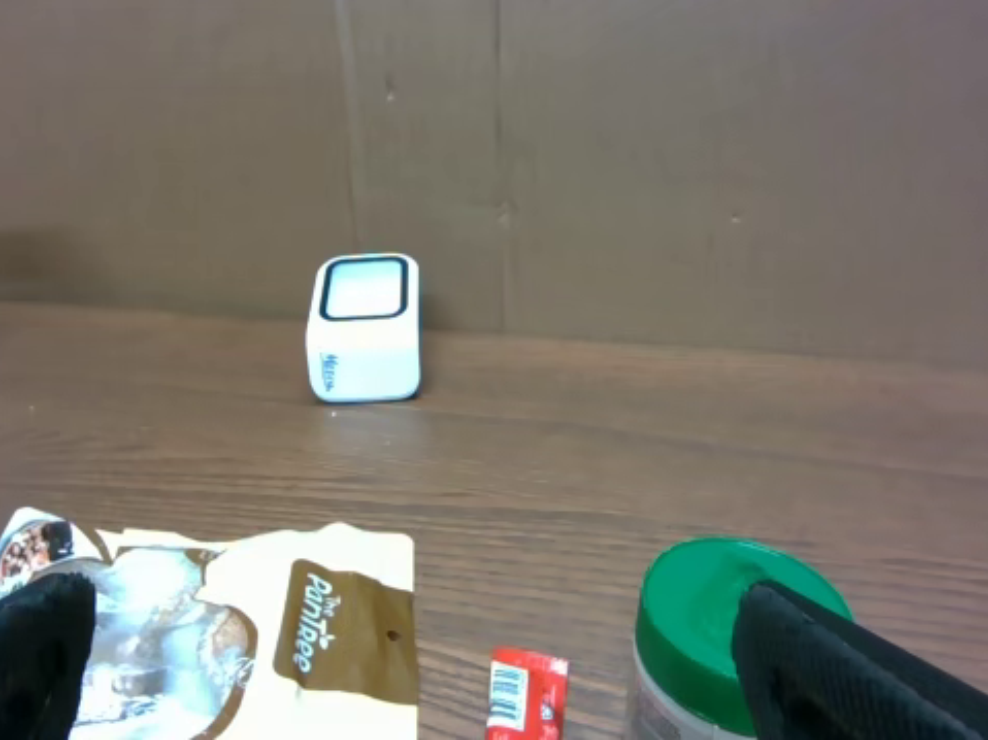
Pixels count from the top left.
Using the gripper's own axes, the move from the fingertips to the red stick packet is 4.6 cm right, 17.2 cm down and 12.6 cm forward.
From the lens, the green-lidded jar is about 21.1 cm away.
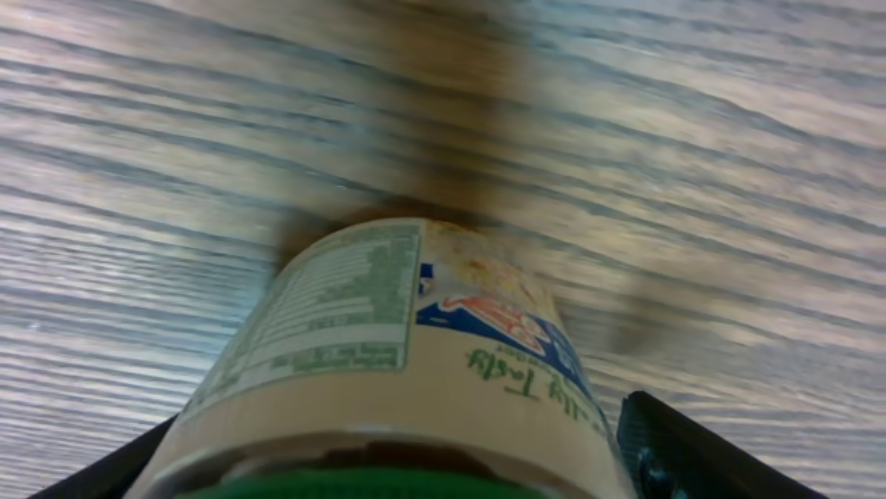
Using the gripper's own axes, the move from the fingertips to the jar seen at 414,345 is 0.3 cm left, 3.5 cm up and 2.3 cm back.
